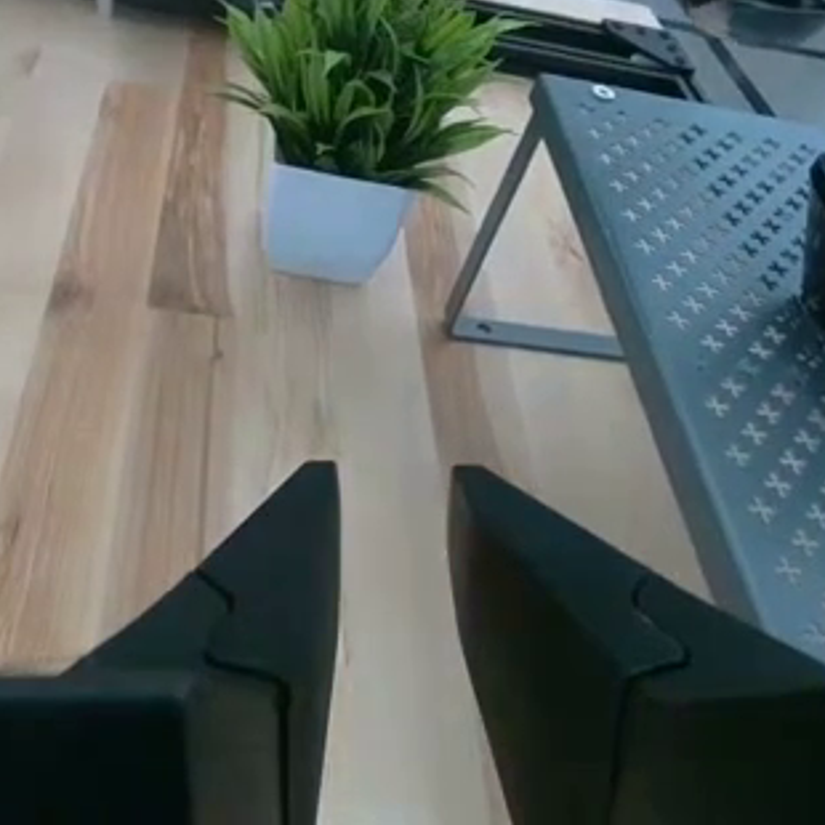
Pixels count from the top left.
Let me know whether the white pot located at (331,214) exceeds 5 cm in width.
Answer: Yes
